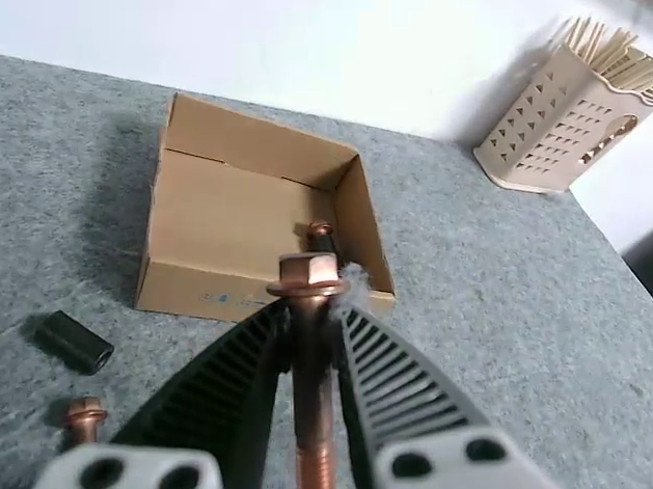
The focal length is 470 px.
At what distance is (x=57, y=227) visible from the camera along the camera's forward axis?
278 millimetres

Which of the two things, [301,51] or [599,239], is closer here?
[301,51]

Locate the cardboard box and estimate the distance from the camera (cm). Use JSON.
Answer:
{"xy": [232, 297], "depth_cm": 27.2}

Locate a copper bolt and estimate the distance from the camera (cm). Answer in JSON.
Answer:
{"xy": [308, 272], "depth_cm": 12.0}

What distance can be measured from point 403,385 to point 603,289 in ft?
1.742

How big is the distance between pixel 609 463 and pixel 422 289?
190mm

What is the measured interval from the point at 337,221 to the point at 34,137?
23.0 centimetres

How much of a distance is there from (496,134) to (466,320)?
0.969ft

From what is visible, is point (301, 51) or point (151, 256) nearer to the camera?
point (151, 256)

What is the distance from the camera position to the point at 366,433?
8.4cm

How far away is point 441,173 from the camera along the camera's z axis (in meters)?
0.550

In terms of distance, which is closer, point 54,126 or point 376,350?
point 376,350

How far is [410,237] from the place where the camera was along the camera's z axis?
438 millimetres

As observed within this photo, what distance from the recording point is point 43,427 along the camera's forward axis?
0.691ft

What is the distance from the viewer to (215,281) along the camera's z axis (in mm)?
258

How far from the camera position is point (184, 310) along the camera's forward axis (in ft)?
0.898

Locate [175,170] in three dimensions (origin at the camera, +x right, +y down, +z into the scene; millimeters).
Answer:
(-115, -56, 356)

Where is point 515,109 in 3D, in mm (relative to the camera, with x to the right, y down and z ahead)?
(227, -162, 565)

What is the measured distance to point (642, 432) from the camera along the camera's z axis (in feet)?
1.303
